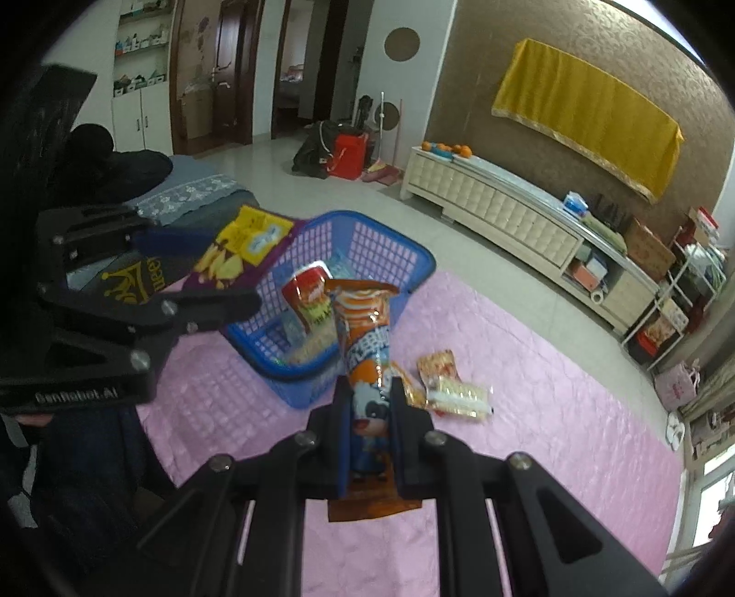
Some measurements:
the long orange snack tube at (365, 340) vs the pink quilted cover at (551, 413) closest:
The long orange snack tube
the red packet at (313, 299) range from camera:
13.8 inches
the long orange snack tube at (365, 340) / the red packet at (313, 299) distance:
10.1 inches
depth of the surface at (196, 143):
90.5 inches
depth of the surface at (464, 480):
2.3 inches
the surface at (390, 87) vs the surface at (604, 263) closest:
The surface at (604, 263)
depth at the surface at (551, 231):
47.6 inches
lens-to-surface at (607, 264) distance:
43.9 inches
